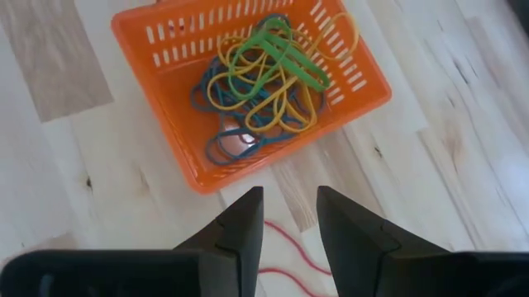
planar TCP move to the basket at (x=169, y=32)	0.076 metres left, 0.067 metres up
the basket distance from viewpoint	0.180 metres
